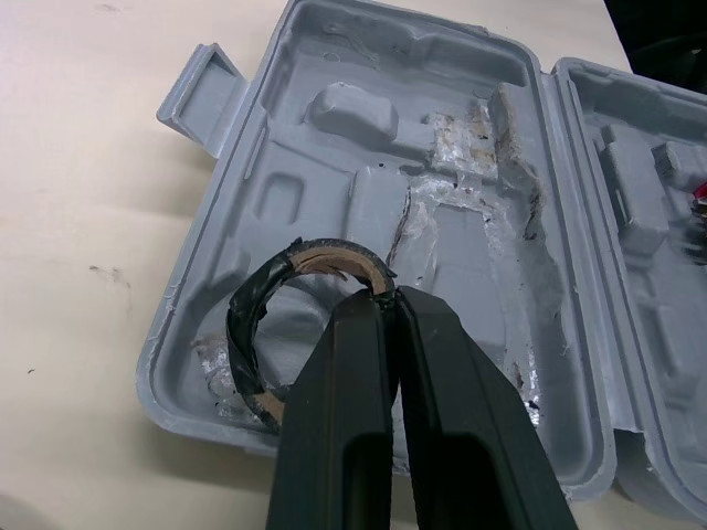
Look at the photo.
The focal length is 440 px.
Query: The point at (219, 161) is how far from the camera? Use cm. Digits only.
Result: 13.5
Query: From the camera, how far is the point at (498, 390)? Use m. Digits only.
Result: 0.066
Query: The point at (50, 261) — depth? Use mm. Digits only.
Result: 129
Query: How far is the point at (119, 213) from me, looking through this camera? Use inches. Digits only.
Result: 5.5
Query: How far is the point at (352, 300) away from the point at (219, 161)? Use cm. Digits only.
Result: 7.3
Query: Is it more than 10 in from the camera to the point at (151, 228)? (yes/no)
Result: No.
